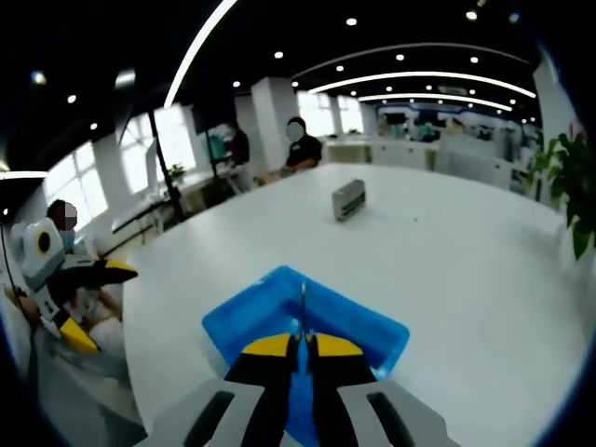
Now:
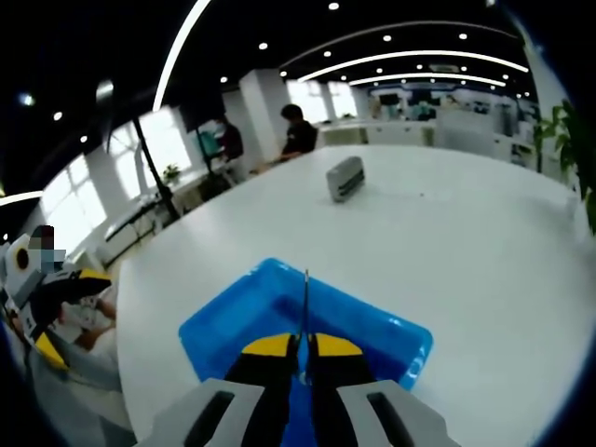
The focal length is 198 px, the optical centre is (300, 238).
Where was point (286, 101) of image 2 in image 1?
[294, 113]
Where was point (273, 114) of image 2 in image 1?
[281, 123]
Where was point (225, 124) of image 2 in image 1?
[235, 129]
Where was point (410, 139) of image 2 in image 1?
[412, 160]
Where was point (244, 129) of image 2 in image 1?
[252, 136]
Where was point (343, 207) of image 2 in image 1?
[345, 226]
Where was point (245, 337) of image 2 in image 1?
[256, 331]
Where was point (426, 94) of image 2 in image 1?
[432, 115]
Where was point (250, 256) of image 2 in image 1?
[260, 263]
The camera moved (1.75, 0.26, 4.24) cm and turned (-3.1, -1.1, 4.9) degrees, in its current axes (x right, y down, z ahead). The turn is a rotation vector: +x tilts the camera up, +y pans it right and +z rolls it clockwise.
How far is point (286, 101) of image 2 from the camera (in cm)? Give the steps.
In image 1: (294, 113)
Lens distortion: too large to triangulate
Depth ≈ 318.7 cm
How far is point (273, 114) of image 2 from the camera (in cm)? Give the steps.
In image 1: (281, 123)
Lens distortion: too large to triangulate
Depth ≈ 308.8 cm
